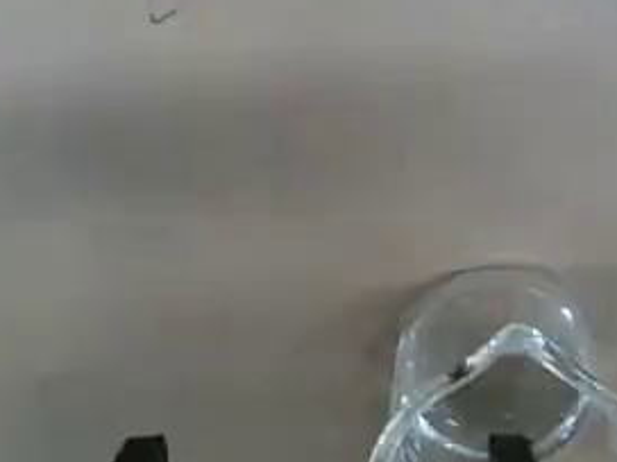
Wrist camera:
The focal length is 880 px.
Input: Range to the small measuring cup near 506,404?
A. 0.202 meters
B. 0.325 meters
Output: A
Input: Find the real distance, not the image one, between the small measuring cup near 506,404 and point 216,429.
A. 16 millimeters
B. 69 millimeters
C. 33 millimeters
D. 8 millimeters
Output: B
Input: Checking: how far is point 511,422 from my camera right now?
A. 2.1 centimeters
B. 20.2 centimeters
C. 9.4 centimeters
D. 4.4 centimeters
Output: B
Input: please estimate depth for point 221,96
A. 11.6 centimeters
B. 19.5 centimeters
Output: B
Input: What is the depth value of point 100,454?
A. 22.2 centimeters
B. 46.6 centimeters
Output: A
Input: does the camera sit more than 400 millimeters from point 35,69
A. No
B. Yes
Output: A
